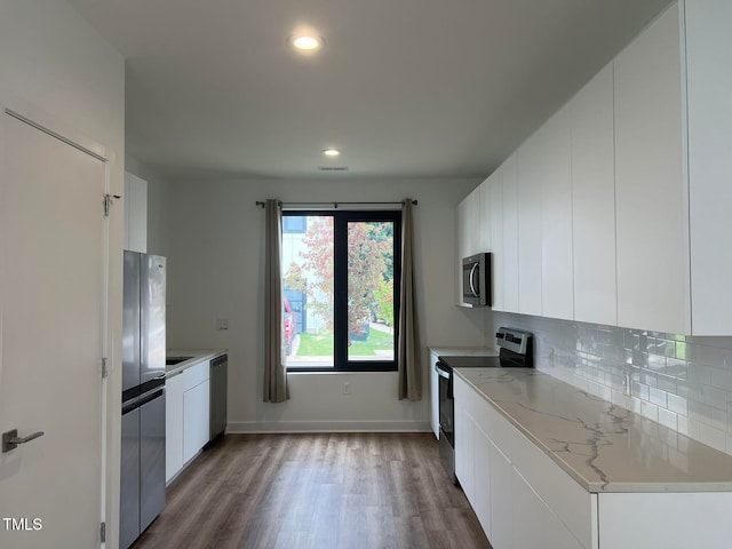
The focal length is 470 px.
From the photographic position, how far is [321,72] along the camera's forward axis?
243 cm

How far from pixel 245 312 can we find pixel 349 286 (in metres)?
1.11

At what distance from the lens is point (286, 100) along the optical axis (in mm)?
2777

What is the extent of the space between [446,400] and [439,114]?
2.10 m

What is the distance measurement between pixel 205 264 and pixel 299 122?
2285mm

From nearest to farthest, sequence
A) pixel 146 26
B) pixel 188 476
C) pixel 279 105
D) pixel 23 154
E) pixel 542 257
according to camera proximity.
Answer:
pixel 23 154 < pixel 146 26 < pixel 542 257 < pixel 279 105 < pixel 188 476

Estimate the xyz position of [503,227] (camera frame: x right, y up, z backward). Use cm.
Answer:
(91, 31, -312)

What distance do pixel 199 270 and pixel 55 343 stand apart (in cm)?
313

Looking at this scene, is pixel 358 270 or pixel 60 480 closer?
pixel 60 480

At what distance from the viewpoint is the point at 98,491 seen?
6.84 ft

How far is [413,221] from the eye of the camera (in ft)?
16.0

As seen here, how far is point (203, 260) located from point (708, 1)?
4464 mm

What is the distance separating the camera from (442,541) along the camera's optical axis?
271 centimetres

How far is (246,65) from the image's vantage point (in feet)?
7.67

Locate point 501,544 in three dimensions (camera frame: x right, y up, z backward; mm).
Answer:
(655, -1308, -2271)

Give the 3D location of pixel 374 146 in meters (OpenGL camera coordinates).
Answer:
(0.07, 1.01, -3.73)

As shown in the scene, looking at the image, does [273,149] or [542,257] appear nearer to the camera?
[542,257]

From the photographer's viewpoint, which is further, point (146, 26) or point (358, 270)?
point (358, 270)

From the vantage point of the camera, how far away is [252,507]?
3.15 m

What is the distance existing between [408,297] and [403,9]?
3.12 meters

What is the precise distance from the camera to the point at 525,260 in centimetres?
269

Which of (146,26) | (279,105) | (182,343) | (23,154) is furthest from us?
(182,343)

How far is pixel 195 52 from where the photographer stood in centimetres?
221
